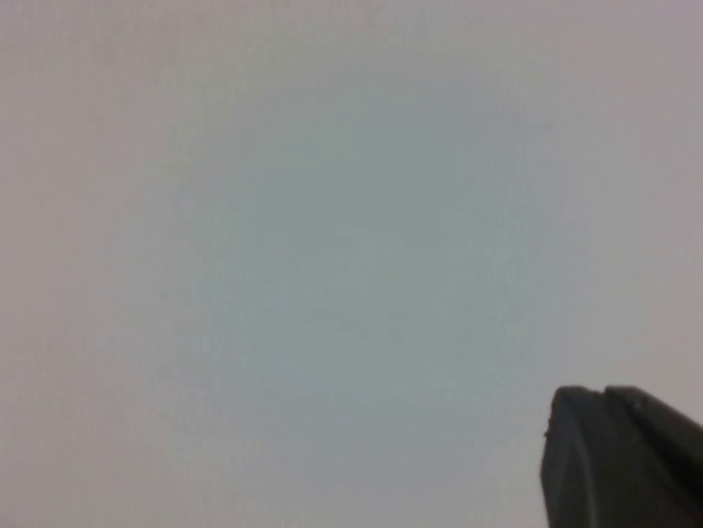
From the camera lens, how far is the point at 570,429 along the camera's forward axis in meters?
0.102

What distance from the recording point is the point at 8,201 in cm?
48.2

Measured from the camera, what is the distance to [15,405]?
0.519 metres

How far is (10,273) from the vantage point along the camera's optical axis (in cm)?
49.6

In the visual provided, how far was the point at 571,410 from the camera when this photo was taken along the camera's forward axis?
4.09 inches

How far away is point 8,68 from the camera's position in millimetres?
459

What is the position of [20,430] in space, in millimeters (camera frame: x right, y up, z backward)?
(-260, -125, -524)

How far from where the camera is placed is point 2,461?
53.0 cm

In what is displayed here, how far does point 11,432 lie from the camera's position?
52.4cm

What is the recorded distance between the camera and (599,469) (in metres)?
0.085

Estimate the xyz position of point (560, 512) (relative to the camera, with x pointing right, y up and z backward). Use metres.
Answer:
(0.032, -0.038, -0.106)
